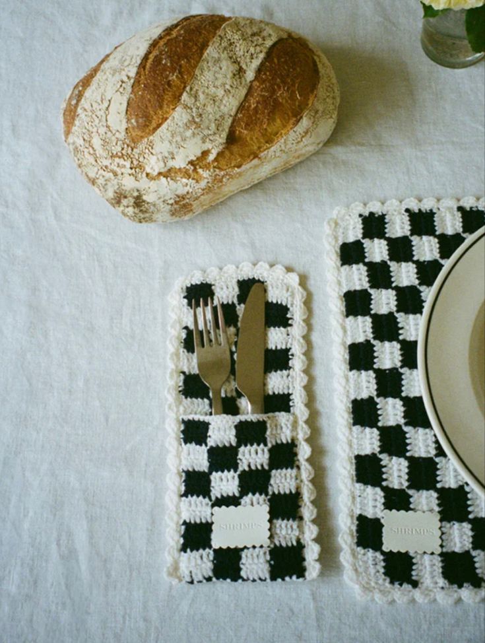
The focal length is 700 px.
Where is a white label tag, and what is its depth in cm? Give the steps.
Position in the image: (240, 526)
Edges: (212, 529), (268, 524)
Size in the image = sqrt((268 - 212)^2 + (529 - 524)^2) = 56 px
Actual size ≈ 4.2 cm
Depth = focal length * actual size / size in the image = 700 * 4.2 / 56 = 52.5 cm
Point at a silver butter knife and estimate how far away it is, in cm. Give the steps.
Position in the image: (251, 350)
Edges: (250, 412), (254, 284)
Size in the image = sqrt((254 - 250)^2 + (412 - 284)^2) = 128 px
Actual size ≈ 10.0 cm
Depth = focal length * actual size / size in the image = 700 * 10.0 / 128 = 54.7 cm
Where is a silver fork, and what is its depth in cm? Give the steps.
Position in the image: (212, 352)
Edges: (209, 297), (218, 414)
Size in the image = sqrt((218 - 209)^2 + (414 - 297)^2) = 117 px
Actual size ≈ 9.2 cm
Depth = focal length * actual size / size in the image = 700 * 9.2 / 117 = 55.0 cm
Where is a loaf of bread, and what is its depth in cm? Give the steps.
Position in the image: (197, 113)
Edges: (72, 151), (332, 72)
Size in the image = sqrt((332 - 72)^2 + (151 - 72)^2) = 272 px
Actual size ≈ 20.4 cm
Depth = focal length * actual size / size in the image = 700 * 20.4 / 272 = 52.5 cm
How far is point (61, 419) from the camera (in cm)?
56.2
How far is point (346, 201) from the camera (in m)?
0.578
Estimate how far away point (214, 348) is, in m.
0.549
